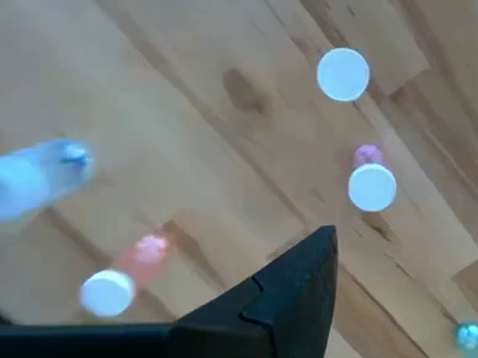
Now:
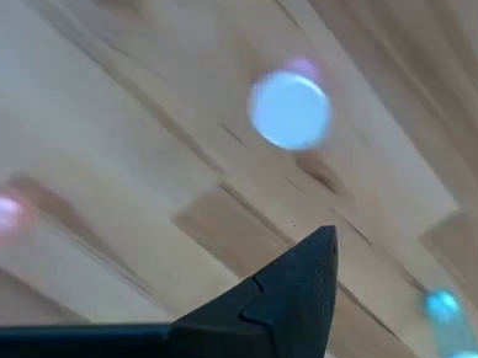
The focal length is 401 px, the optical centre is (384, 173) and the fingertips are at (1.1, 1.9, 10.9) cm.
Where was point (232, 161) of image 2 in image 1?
[315, 216]
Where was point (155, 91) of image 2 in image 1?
[269, 166]
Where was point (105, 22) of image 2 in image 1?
[242, 121]
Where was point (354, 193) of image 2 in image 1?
[403, 242]
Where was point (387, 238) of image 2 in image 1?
[427, 277]
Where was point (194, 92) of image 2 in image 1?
[295, 168]
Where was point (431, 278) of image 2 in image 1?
[461, 312]
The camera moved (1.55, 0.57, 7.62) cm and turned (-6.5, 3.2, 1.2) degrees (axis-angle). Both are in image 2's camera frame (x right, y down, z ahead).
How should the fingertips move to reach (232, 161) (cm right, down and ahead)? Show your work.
Same point in image 1: (315, 216)
Lens distortion: small
Corrected for the turn = (315, 216) rotated by (6.5, -3.2, -1.2) degrees = (293, 172)
Shift in x = 293 - 232 = 61 px
Pixels from centre = 293 - 384 = -91 px
Depth = (focal length × move right - pixels from centre × move ahead) / shift = (401 × 1.55 - (-91) × 7.62) / 61 = (621.55 - (-693.42)) / 61 = 1314.97 / 61 = 21.6 cm
Right of the camera = (x - centre x) × depth / focal length = (232 - 384) × 21.6 / 401 = -8.2 cm
Down from the camera = (y - centre y) × depth / focal length = (161 - 173) × 21.6 / 401 = -0.6 cm
Offset = (right, down, depth) - fingertips = (-8.2, -0.6, 21.6) - (1.1, 1.9, 10.9) = (-9.3, -2.5, 10.7) cm
If I closed now, would that point be between the fingertips? no
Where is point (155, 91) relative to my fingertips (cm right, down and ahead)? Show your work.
Same point in image 1: (269, 166)
Lens distortion: small
Corrected for the turn = (269, 166) rotated by (6.5, -3.2, -1.2) degrees = (243, 122)
Shift in x = 243 - 155 = 88 px
Pixels from centre = 243 - 384 = -141 px
Depth = (focal length × move right - pixels from centre × move ahead) / shift = (401 × 1.55 - (-141) × 7.62) / 88 = (621.55 - (-1074.42)) / 88 = 1695.97 / 88 = 19.3 cm
Right of the camera = (x - centre x) × depth / focal length = (155 - 384) × 19.3 / 401 = -11.0 cm
Down from the camera = (y - centre y) × depth / focal length = (91 - 173) × 19.3 / 401 = -3.9 cm
Offset = (right, down, depth) - fingertips = (-11.0, -3.9, 19.3) - (1.1, 1.9, 10.9) = (-12.1, -5.8, 8.4) cm
If I closed now, would that point be between the fingertips? no
